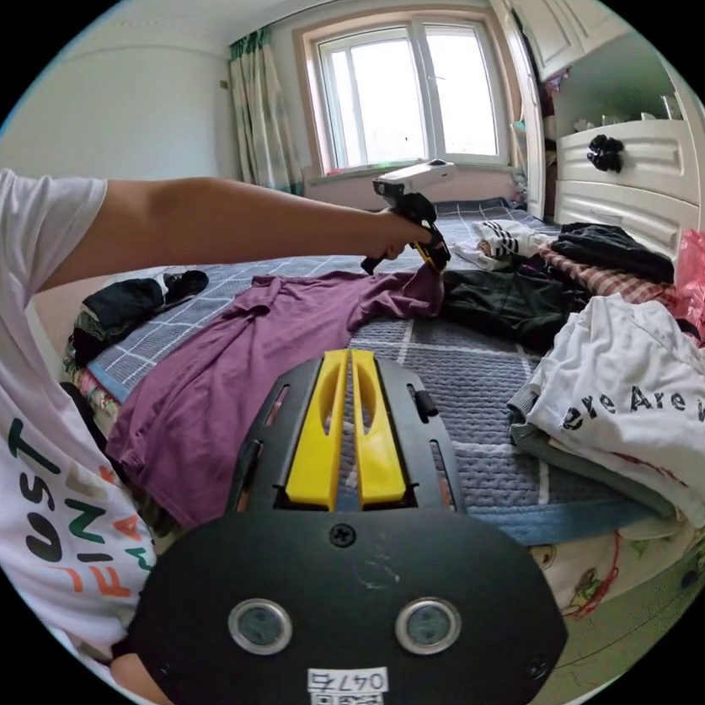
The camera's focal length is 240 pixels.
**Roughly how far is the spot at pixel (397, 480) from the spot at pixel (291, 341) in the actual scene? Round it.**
I'd say 40 centimetres.

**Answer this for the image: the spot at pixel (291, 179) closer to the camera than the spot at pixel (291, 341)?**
nope

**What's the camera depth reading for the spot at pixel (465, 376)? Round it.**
Maybe 31 centimetres.

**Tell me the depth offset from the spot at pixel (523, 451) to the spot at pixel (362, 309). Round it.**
Around 28 centimetres, I think.

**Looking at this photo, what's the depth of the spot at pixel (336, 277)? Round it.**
The camera is 70 centimetres from the spot at pixel (336, 277).

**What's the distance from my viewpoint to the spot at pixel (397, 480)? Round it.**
About 6 centimetres from the camera.

